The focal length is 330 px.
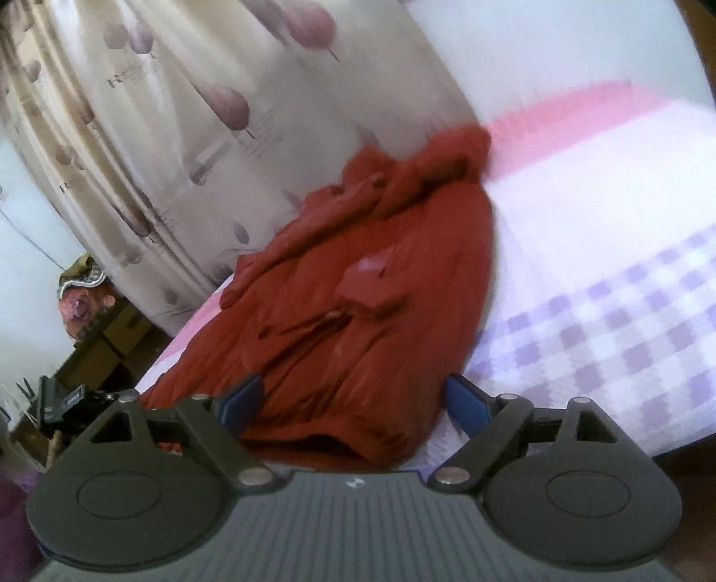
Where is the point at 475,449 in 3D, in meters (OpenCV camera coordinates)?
(0.027, 0.033, 0.063)

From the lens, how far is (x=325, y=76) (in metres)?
0.570

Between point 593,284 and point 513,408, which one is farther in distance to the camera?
point 593,284

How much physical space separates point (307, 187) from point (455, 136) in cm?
45.2

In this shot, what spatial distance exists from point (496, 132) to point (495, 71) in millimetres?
160

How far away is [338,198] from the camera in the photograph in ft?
1.490

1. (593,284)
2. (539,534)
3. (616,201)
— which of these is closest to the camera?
(539,534)

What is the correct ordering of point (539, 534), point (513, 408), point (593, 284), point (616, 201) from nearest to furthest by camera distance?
point (539, 534) < point (513, 408) < point (593, 284) < point (616, 201)

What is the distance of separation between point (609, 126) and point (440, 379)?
1.333 ft

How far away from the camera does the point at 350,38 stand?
1.667 ft

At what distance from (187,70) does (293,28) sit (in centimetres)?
28.3

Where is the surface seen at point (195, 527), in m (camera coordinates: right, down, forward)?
(-0.025, 0.036, 0.038)

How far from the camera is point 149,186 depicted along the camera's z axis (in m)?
0.815

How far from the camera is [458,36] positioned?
47.5cm

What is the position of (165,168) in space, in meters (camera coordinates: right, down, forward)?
(-0.547, -0.373, 0.798)

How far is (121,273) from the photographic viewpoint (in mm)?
1045

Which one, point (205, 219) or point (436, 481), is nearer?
point (436, 481)

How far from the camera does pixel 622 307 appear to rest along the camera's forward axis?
0.425ft

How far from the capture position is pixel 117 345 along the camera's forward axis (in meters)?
0.989

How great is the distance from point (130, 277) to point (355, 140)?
99.2cm

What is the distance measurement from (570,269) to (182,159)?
0.949 meters

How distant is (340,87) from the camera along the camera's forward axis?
0.582m
